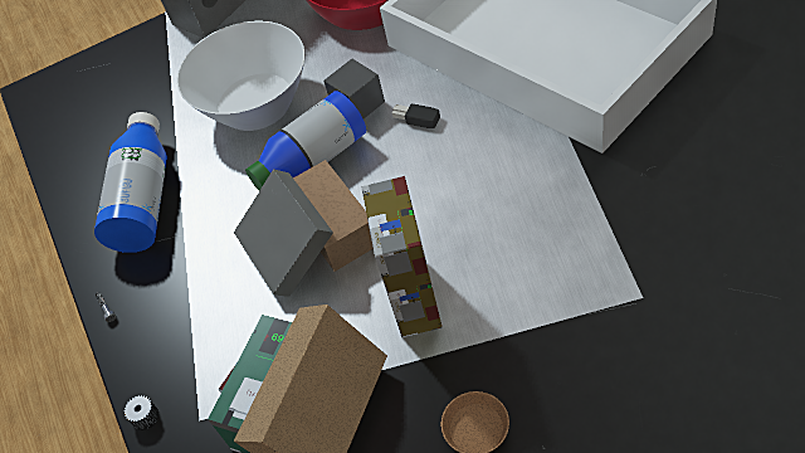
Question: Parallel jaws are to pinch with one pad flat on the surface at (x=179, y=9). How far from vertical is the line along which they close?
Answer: approx. 90°

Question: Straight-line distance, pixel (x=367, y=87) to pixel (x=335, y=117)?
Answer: approx. 5.7 centimetres

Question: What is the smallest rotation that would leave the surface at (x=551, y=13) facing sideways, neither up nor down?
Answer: approx. 90°

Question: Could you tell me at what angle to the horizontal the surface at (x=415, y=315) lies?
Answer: approx. 90°

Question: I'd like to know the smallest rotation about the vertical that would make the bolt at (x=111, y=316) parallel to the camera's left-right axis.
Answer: approx. 56°

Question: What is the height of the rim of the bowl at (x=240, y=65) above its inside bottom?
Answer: approx. 4.9 centimetres

